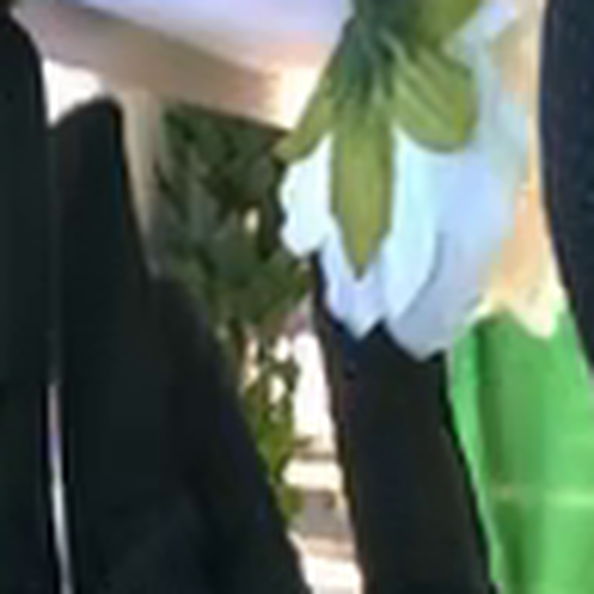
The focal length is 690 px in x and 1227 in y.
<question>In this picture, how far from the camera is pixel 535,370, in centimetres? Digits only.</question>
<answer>118.5</answer>
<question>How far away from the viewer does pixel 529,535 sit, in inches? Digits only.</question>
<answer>47.3</answer>
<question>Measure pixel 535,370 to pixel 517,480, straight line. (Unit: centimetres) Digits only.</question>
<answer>11.2</answer>
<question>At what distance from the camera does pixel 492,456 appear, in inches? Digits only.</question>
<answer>48.0</answer>
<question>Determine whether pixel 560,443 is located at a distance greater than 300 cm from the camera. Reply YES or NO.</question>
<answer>NO</answer>
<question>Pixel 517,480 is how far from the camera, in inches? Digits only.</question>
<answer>47.4</answer>
